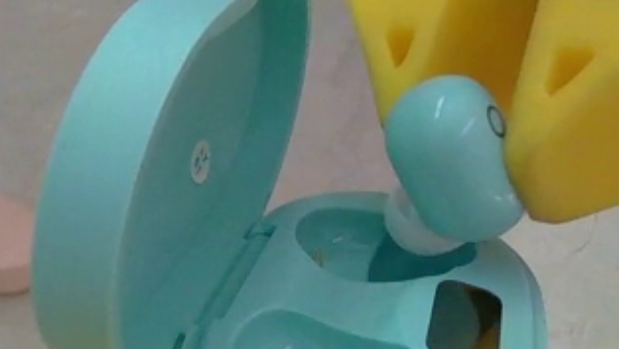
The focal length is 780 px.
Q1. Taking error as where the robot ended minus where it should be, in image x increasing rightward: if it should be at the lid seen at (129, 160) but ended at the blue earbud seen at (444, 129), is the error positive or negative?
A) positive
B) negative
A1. A

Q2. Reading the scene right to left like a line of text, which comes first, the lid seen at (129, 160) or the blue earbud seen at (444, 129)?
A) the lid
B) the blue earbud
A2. B

